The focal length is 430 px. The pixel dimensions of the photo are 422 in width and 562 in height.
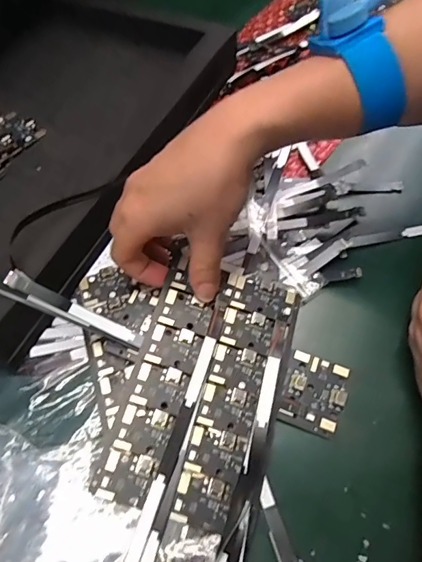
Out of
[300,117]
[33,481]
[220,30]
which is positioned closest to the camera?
[300,117]

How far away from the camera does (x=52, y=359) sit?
0.807ft

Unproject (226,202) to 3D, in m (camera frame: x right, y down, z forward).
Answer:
(0.007, -0.037, 0.200)

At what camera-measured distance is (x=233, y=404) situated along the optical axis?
0.223 metres

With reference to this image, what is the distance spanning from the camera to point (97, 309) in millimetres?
259

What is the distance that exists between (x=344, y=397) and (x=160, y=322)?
10.8cm

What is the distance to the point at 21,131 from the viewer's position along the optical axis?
1.052ft

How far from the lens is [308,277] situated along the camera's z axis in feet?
0.849

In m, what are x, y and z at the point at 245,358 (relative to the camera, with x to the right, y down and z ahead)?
(0.019, 0.042, 0.233)

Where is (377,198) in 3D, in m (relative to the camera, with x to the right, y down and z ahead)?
(0.115, -0.057, 0.294)

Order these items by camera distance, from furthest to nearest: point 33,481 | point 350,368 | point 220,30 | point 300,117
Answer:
point 220,30, point 350,368, point 33,481, point 300,117

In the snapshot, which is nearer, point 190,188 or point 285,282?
point 190,188

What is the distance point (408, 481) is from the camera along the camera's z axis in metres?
0.213

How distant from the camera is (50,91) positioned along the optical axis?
417 mm

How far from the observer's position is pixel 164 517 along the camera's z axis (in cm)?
19.5

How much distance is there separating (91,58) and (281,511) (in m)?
0.398

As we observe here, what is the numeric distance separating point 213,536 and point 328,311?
0.137 meters

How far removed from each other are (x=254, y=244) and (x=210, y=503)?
149 mm

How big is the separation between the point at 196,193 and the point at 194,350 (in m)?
0.086

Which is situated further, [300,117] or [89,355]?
[89,355]

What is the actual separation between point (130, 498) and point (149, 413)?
0.039 m

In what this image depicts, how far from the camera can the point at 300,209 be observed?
0.277 m
